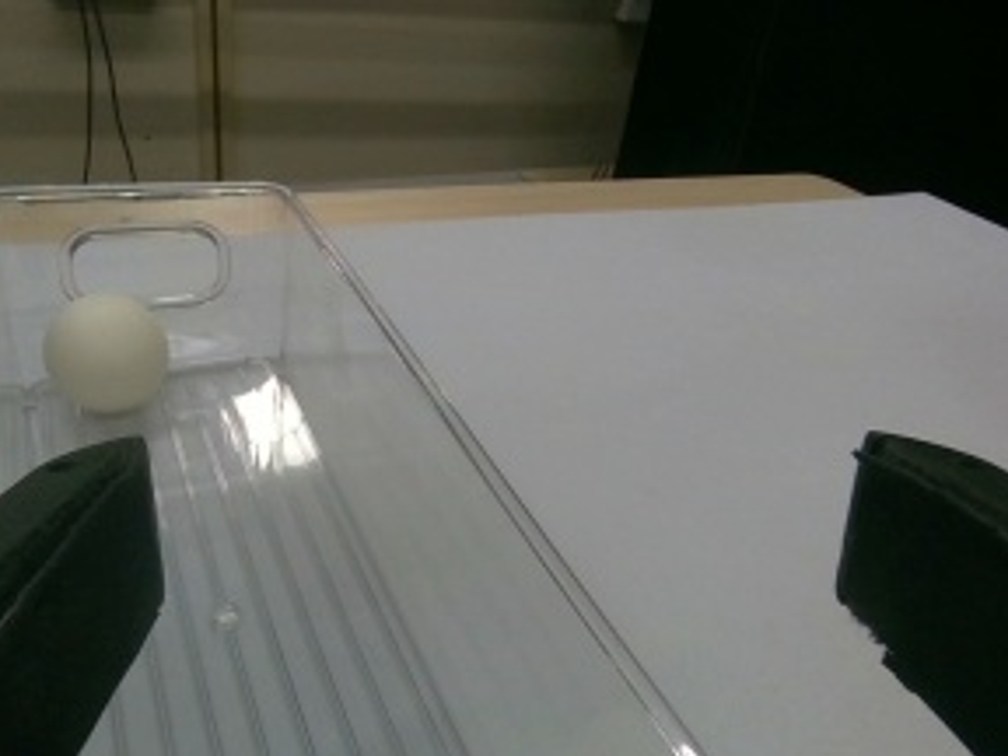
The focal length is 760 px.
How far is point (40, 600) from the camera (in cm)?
6.7
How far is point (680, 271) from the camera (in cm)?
44.0
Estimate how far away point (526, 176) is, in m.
1.80
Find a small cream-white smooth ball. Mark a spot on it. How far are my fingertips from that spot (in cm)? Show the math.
Where the fingertips would meet: at (488, 470), depth ≈ 11.4 cm
Small cream-white smooth ball: at (106, 337), depth ≈ 25.6 cm
Ahead = object depth - fingertip depth = 25.6 - 11.4 = 14.2 cm
Right of the fingertips ≈ -11.7 cm
Down from the fingertips ≈ -3.5 cm
Straight-line distance = √(ahead² + right² + down²) = √(14.2² + (-11.7)² + (-3.5)²) = 18.7 cm
